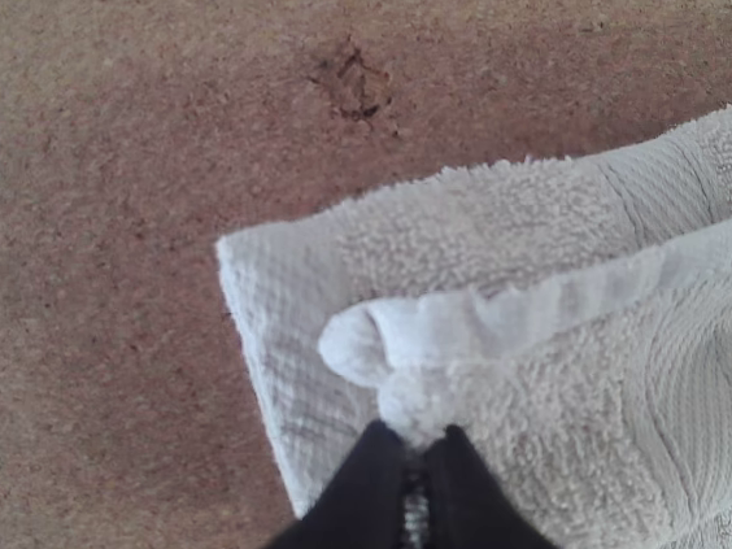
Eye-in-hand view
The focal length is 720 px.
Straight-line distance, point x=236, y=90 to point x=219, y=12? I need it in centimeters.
1.7 cm.

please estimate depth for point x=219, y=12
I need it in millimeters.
129 mm.

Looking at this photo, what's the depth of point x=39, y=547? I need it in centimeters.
13.1 cm.

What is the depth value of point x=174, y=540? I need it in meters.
0.134 m.

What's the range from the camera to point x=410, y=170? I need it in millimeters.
135 mm.

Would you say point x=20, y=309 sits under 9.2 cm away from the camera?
No.

